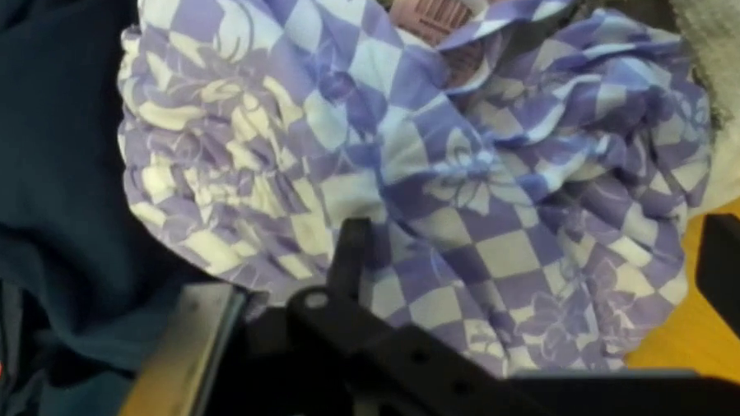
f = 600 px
The estimated depth of the purple checkered garment located at <406, 150> from the camera is 15.6 centimeters.
The distance between the lens and the pink price tag located at <439, 6> is 17.7 centimeters.
Point <23, 197> has a depth from the camera of 24.0 centimeters.
Weighing point <198, 327> against point <537, 287> for camera distance, the nearer is point <198, 327>.
In this image, the depth of point <659, 159> is roughly 18.4 centimeters.
The distance from the camera to point <230, 34> is 15.9 centimeters.
